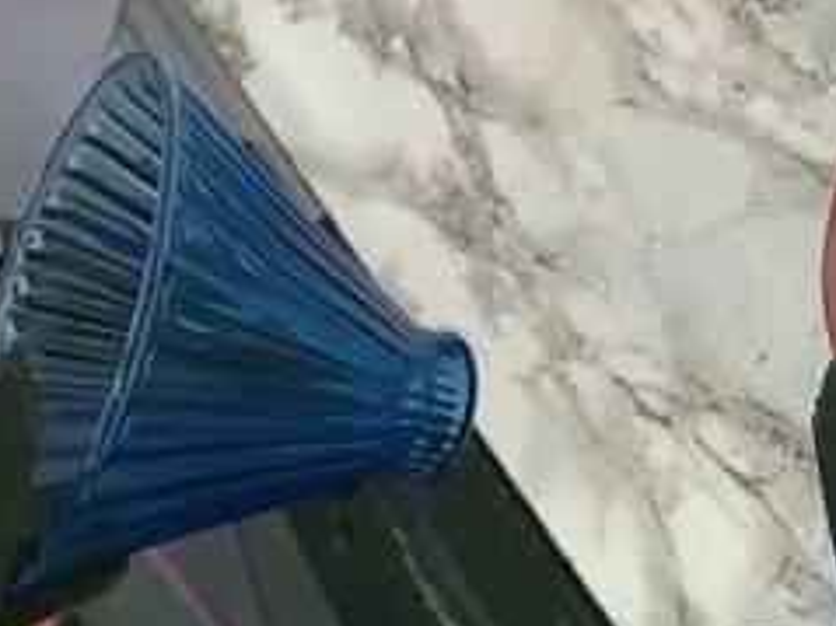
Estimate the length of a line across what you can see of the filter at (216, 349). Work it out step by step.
True span: about 8.0 cm
Endpoints: (139, 58), (258, 507)
Span in pixels = sqrt((258 - 139)^2 + (507 - 58)^2) = 465 px
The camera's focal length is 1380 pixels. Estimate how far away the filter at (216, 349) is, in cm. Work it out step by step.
Distance from the camera = focal length * true span / span in pixels = 1380 * 8.0 / 465 = 23.7 cm
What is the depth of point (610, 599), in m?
0.464
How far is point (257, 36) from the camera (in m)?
0.701
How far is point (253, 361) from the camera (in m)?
0.228
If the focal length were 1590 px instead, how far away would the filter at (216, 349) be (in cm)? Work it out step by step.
Distance from the camera = focal length * true span / span in pixels = 1590 * 8.0 / 465 = 27.4 cm
